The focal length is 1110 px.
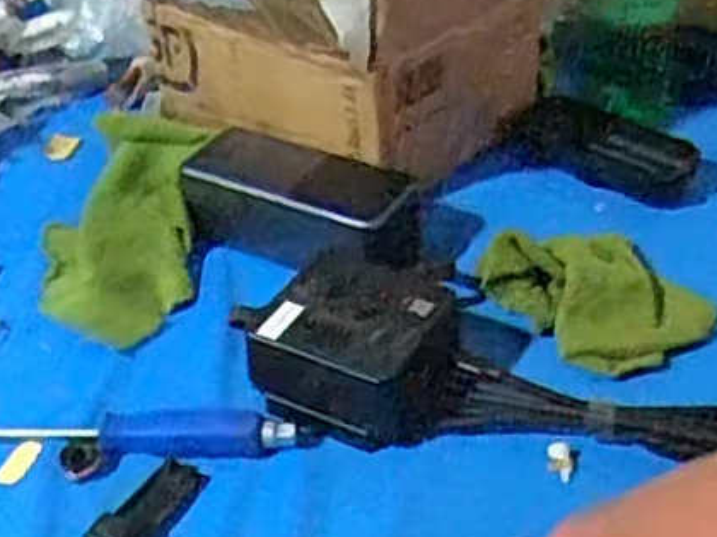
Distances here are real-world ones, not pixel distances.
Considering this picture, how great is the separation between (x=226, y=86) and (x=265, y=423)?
24.8 centimetres

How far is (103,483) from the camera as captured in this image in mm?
494

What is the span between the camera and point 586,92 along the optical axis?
2.311ft

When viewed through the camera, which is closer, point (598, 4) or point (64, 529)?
point (64, 529)

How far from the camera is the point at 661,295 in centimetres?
55.5

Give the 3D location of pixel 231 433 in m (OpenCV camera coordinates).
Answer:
(-0.058, 0.075, 0.503)

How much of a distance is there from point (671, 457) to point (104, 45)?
20.26 inches

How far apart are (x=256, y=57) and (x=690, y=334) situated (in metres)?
0.28

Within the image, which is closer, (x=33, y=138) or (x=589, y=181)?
(x=589, y=181)

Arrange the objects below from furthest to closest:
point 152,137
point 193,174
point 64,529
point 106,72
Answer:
point 106,72
point 152,137
point 193,174
point 64,529

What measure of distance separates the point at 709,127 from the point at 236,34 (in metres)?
0.31

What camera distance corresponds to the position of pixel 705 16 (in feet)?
2.17

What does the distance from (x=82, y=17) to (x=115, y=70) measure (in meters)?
0.07

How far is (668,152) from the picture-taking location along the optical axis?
0.66 metres

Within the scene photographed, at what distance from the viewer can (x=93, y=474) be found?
0.50 metres

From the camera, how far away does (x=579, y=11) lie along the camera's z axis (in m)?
0.65

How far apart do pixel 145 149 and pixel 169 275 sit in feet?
0.32

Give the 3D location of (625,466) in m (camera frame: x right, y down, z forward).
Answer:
(0.119, 0.088, 0.486)

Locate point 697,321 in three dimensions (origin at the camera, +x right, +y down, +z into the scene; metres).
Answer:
(0.169, 0.026, 0.546)

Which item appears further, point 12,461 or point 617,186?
point 617,186

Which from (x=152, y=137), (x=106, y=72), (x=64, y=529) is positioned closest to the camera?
(x=64, y=529)

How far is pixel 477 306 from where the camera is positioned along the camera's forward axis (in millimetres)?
574

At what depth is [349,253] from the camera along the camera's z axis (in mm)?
557
